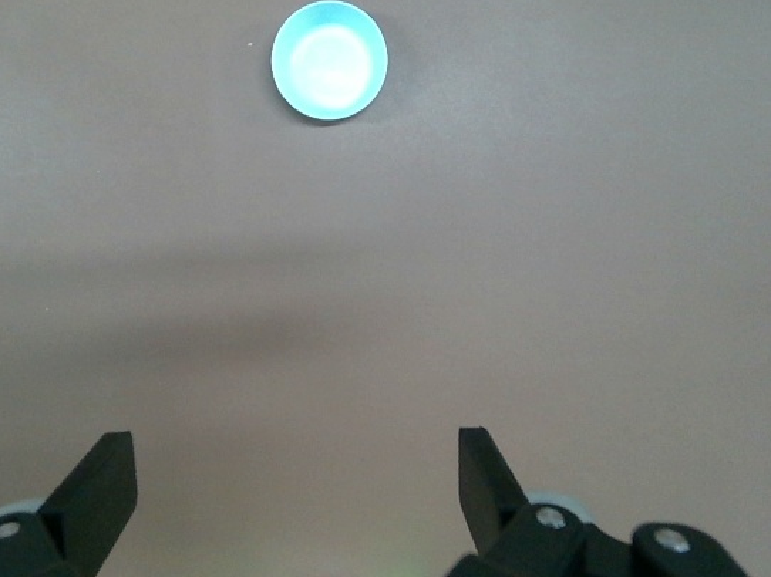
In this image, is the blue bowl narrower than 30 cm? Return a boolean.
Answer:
true
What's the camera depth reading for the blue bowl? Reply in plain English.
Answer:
The camera depth at the blue bowl is 60.6 cm.
